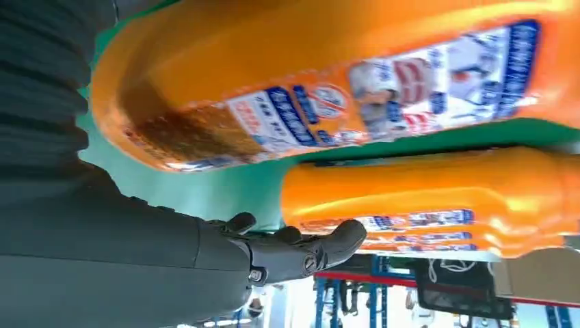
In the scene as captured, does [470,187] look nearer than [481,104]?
No

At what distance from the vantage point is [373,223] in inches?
11.33

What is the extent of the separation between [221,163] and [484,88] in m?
0.116

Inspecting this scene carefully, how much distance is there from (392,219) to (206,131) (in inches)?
8.07

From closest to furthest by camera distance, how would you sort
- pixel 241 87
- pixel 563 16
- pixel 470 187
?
pixel 563 16
pixel 241 87
pixel 470 187

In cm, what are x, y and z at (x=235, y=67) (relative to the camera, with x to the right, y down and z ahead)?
(-2.0, -3.6, 10.9)

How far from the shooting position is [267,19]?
100mm

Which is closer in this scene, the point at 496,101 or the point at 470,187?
the point at 496,101

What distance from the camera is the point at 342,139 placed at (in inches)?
4.88

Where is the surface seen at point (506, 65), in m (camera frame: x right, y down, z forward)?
(0.066, -0.031, 0.090)

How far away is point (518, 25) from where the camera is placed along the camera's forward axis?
0.081m

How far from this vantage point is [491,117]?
0.109 metres

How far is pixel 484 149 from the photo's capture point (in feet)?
0.805

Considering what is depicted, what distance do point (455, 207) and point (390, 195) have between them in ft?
0.171

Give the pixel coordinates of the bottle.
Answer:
[328, 89]

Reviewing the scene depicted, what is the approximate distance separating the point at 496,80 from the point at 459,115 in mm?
16

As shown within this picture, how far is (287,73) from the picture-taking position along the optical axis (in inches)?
4.05

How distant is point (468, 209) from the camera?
9.52 inches
